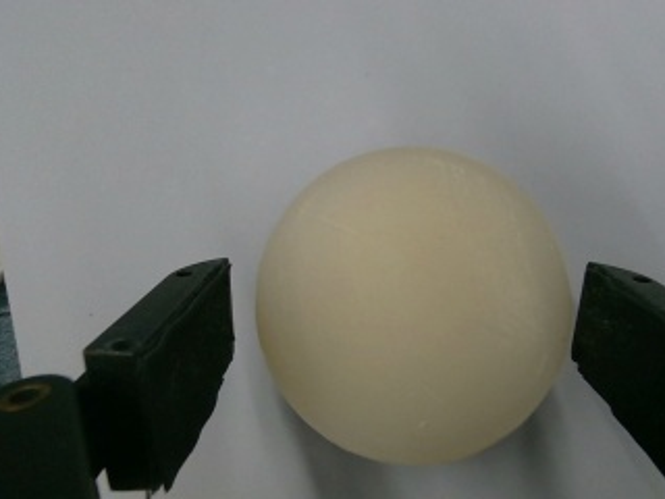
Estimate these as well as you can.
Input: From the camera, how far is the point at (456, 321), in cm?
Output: Around 8.7 centimetres
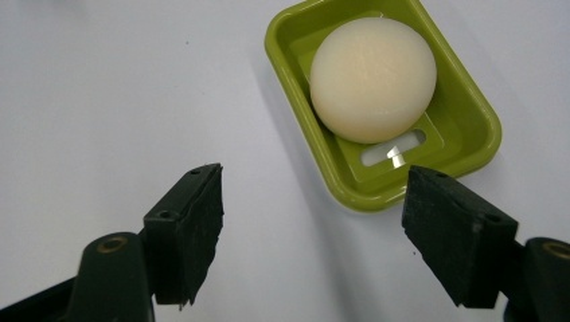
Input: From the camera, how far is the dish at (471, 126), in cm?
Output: Around 15.6 centimetres
